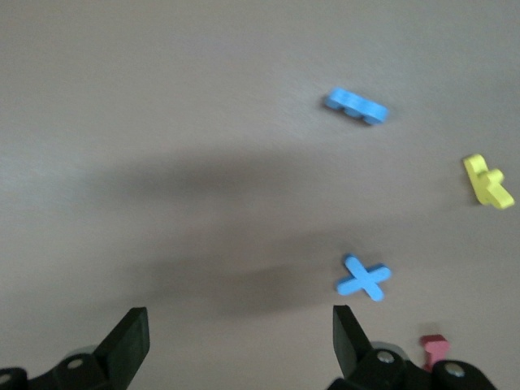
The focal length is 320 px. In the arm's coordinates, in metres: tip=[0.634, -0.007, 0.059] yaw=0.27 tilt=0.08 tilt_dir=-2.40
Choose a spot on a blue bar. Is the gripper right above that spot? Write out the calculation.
Blue bar: pixel (357, 106)
Going straight down, the gripper lands at: (251, 266)
Error right in the image ≈ 0.066 m
Error up in the image ≈ 0.107 m
Image right, in the arm's axes = (cos(yaw), sin(yaw)) = (cos(0.27), sin(0.27)) = (0.964, 0.267)
Image up, in the arm's axes = (-sin(yaw), cos(yaw)) = (-0.267, 0.964)
Move = error right × image right + error up × image up = 0.066 × (0.964, 0.267) + 0.107 × (-0.267, 0.964) = (0.035, 0.121) m
Goal = tip + move = (0.634, -0.007) + (0.035, 0.121) = (0.669, 0.114) m
Length of the move = √(0.035² + 0.121²) = 0.126 m
Lined up (within 0.02 m)? 0.126 ≥ 0.02, so no
